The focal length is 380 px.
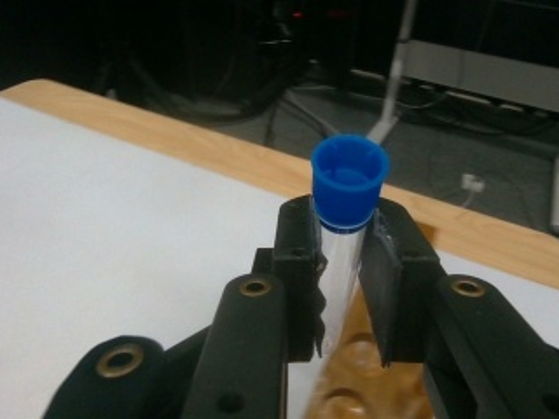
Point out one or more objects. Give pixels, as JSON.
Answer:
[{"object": "blue cap", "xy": [348, 184]}]

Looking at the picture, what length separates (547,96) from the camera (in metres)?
1.349

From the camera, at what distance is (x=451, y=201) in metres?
1.350

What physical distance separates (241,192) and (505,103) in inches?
75.82

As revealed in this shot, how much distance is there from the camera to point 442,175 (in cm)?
146.5

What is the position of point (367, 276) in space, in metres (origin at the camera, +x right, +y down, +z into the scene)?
(0.021, 0.016, 0.089)

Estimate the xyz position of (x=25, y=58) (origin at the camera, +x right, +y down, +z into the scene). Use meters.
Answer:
(-0.802, -0.479, 1.242)

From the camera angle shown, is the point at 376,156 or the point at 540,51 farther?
the point at 540,51

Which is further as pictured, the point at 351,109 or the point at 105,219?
the point at 351,109

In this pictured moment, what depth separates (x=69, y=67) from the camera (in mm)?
1417

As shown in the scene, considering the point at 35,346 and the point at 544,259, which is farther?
the point at 544,259

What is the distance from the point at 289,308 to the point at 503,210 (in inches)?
58.21

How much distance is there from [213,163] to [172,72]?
1.298 m

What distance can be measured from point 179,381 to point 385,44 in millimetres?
2181

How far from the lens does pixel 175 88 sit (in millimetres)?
1654

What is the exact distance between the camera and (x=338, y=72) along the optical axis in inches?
66.81

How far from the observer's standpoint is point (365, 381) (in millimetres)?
241

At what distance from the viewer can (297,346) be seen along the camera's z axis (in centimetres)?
8.1
